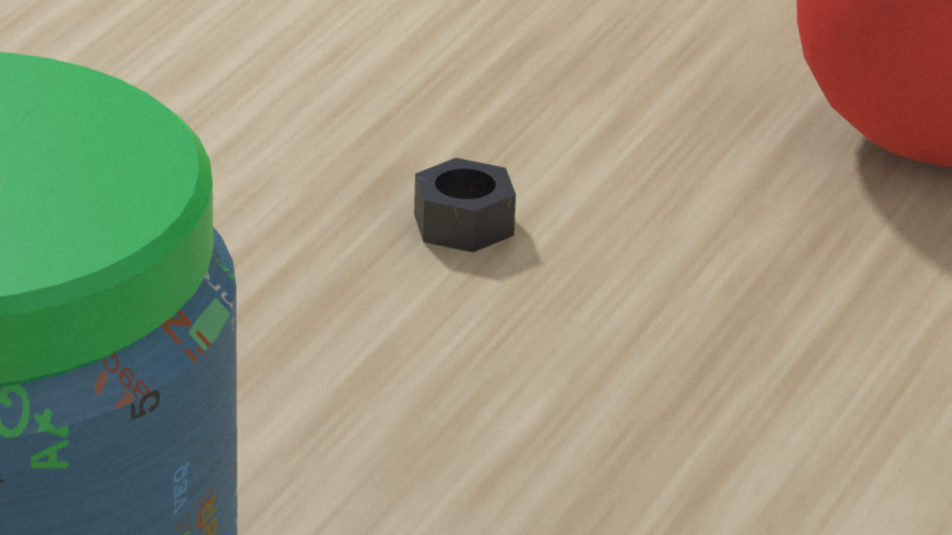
- the spot at pixel (x=237, y=3) depth (from camera): 798 millimetres.
- distance from the nut seen at (x=464, y=204) to the spot at pixel (x=277, y=307): 46 millimetres.
- deeper object, the spot at pixel (x=104, y=255) vs the nut seen at (x=464, y=204): The nut seen at (x=464, y=204).
- sensor-to-spot at pixel (x=27, y=434) distance: 481 millimetres.
- line length the spot at pixel (x=104, y=255) to the spot at pixel (x=237, y=3): 320 millimetres.
- closer to viewer the spot at pixel (x=155, y=299) vs the spot at pixel (x=311, y=133): The spot at pixel (x=155, y=299).
